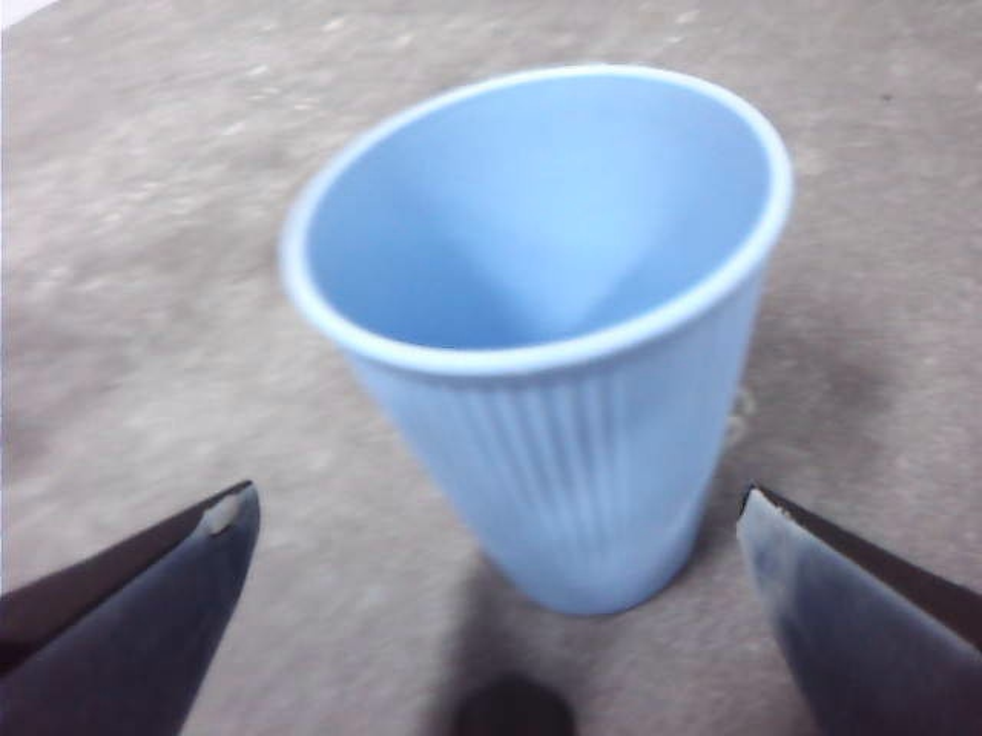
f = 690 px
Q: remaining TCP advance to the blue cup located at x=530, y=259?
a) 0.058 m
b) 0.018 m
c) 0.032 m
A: c)
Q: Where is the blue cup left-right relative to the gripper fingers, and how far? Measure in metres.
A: right 0.006 m
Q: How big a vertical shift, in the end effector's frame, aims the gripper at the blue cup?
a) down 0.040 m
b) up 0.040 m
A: b)
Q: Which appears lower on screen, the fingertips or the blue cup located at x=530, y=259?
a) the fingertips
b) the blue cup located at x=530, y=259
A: a)
